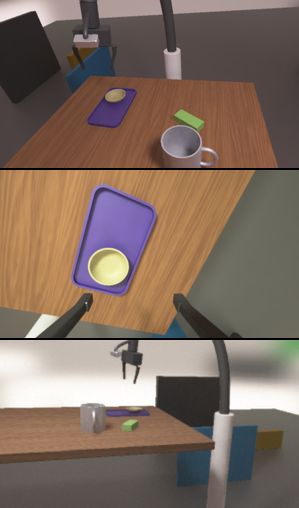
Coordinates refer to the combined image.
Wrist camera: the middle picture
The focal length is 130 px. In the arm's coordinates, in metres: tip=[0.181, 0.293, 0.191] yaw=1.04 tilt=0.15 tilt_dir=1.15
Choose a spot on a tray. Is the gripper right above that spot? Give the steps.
Tray: pixel (114, 230)
Going straight down, the gripper lands at: (123, 259)
Gap right in the picture ≈ -0.014 m
Gap up in the picture ≈ 0.056 m
Picture right, in the arm's axes = (cos(yaw), sin(yaw)) = (cos(1.04), sin(1.04)) = (0.506, 0.862)
Picture up, in the arm's axes = (-sin(yaw), cos(yaw)) = (-0.862, 0.506)
Move = gap right × picture right + gap up × picture up = -0.014 × (0.506, 0.862) + 0.056 × (-0.862, 0.506) = (-0.055, 0.016) m
Goal = tip + move = (0.181, 0.293) + (-0.055, 0.016) = (0.126, 0.309) m
Distance to move = √((-0.055)² + 0.016²) = 0.057 m
Lined up (within 0.02 m)? 0.057 ≥ 0.02, so no
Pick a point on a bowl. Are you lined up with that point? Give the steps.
Bowl: pixel (108, 266)
Going straight down, the gripper lands at: (123, 259)
Gap right in the picture ≈ -0.032 m
Gap up in the picture ≈ -0.019 m
Picture right, in the arm's axes = (cos(yaw), sin(yaw)) = (cos(1.04), sin(1.04)) = (0.506, 0.862)
Picture up, in the arm's axes = (-sin(yaw), cos(yaw)) = (-0.862, 0.506)
Move = gap right × picture right + gap up × picture up = -0.032 × (0.506, 0.862) + (-0.019) × (-0.862, 0.506) = (0.000, -0.037) m
Goal = tip + move = (0.181, 0.293) + (0.000, -0.037) = (0.181, 0.256) m
Distance to move = √(0.000² + (-0.037)²) = 0.037 m
Lined up (within 0.02 m)? 0.037 ≥ 0.02, so no
